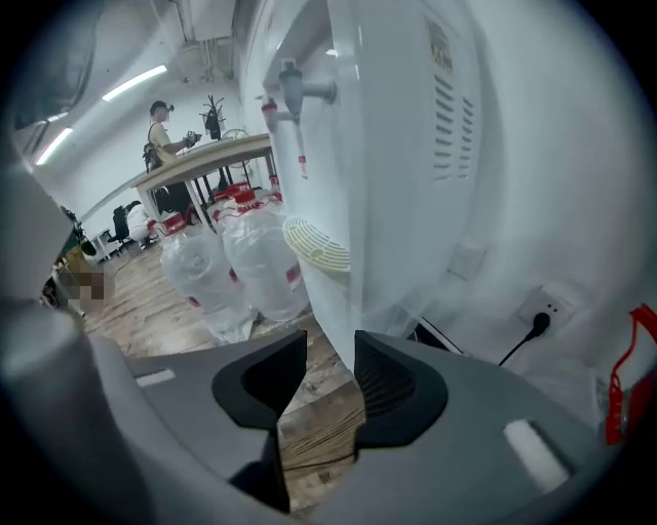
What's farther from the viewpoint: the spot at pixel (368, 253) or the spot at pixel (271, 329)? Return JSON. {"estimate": "spot at pixel (271, 329)"}
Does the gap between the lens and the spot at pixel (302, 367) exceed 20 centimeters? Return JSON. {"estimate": false}
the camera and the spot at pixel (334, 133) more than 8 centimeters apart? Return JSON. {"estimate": true}
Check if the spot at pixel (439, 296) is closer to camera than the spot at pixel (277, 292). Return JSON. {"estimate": true}
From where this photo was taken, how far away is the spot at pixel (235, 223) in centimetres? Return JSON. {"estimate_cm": 39.7}
